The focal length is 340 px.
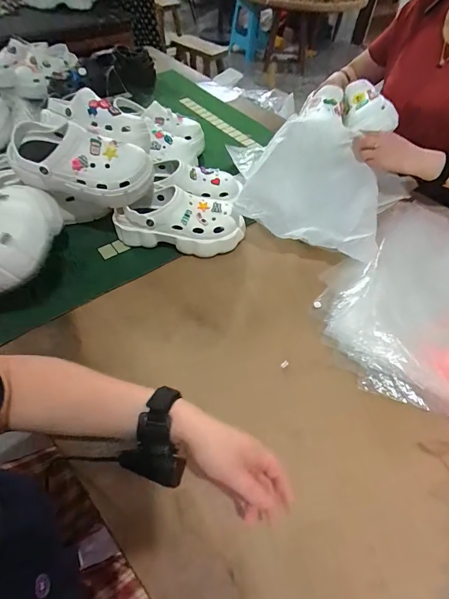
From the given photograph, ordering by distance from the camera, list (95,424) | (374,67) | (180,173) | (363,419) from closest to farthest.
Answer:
(95,424)
(363,419)
(180,173)
(374,67)

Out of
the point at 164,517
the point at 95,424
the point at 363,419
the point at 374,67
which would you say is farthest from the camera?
the point at 374,67

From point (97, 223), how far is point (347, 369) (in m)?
0.570

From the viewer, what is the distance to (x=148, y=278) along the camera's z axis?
659 mm

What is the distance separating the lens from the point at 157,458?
14.84 inches

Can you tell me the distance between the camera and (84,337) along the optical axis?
1.921 ft

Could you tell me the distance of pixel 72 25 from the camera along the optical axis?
139.3cm

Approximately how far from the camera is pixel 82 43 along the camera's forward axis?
123.2cm

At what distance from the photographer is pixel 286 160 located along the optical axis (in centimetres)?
71.8

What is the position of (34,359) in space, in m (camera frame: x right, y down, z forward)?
(-0.210, 0.067, 0.382)

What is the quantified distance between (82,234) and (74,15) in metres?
1.267

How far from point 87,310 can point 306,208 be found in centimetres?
46.5

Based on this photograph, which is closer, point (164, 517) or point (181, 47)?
point (164, 517)

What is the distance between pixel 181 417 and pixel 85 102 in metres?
0.618

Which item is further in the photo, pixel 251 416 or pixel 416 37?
pixel 416 37

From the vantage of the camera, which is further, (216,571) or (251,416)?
(251,416)

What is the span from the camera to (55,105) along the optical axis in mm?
692

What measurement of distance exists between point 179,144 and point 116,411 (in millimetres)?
642

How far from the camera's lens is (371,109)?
75.5cm

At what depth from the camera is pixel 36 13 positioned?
144.1 cm

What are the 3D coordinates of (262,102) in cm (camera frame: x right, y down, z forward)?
(13.0, -66.8, 116.9)

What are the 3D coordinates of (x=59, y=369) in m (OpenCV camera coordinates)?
(-0.184, 0.078, 0.384)

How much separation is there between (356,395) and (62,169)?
614 mm
